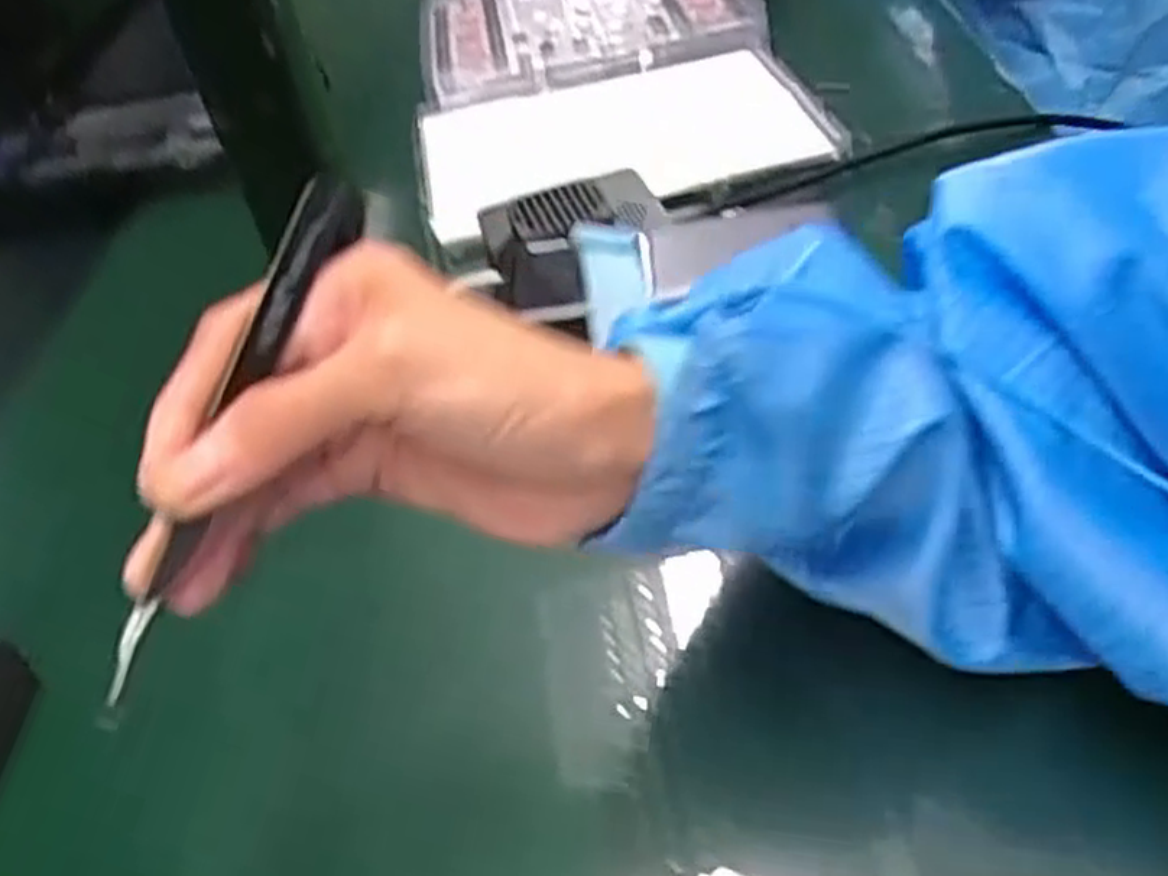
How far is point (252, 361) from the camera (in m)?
0.24
